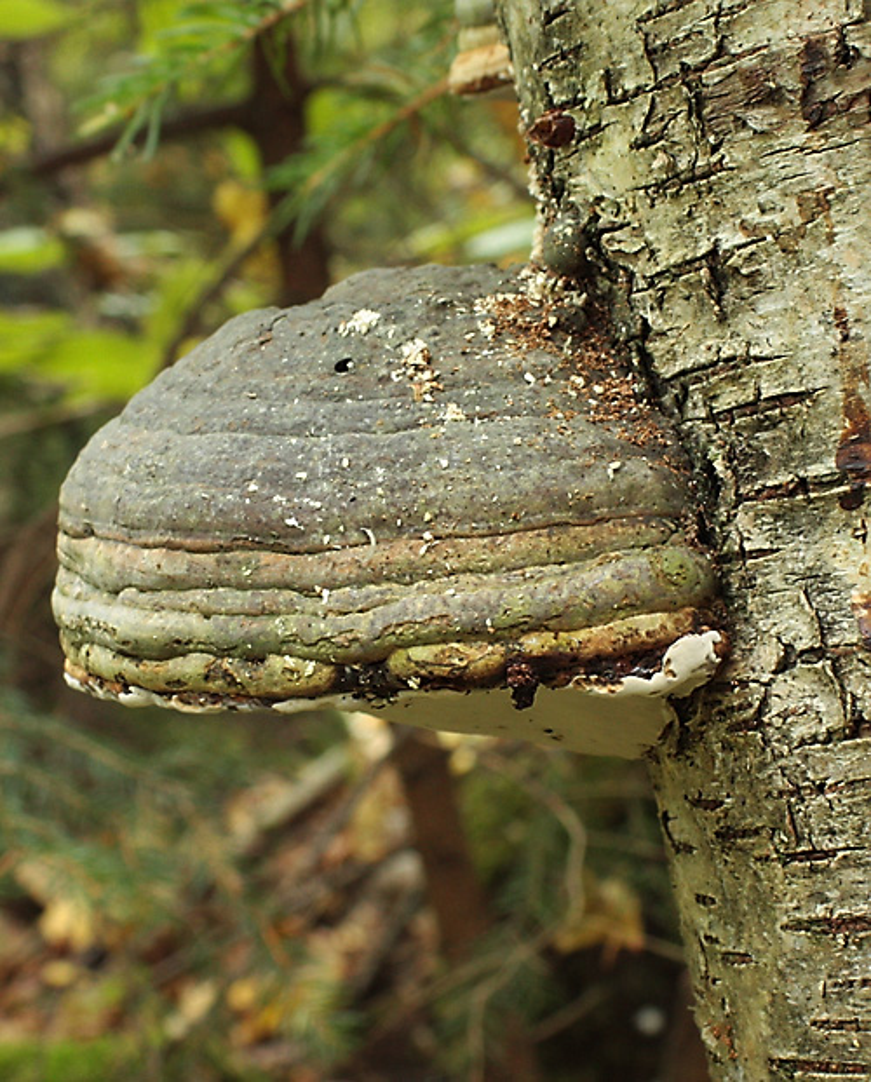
[request] Need depth of the fungus cap seen at 394,523 from the camera.
Options: 7 centimeters | 32 centimeters | 20 centimeters | 12 centimeters
[reply] 32 centimeters
[request] What is the Euclidean distance between the surface at 701,129 and the fungus cap seen at 394,523?
Options: 11 centimeters | 5 centimeters
[reply] 11 centimeters
[request] What's the camera depth reading for the surface at 671,345?
Options: 34 centimeters | 8 centimeters | 4 centimeters | 17 centimeters
[reply] 34 centimeters
[request] How far does the surface at 399,490 sit from the surface at 577,204?
Options: 5 centimeters | 8 centimeters
[reply] 8 centimeters
[request] Is the surface at 701,129 less than 10 centimeters from the camera?
Options: Yes | No
[reply] No
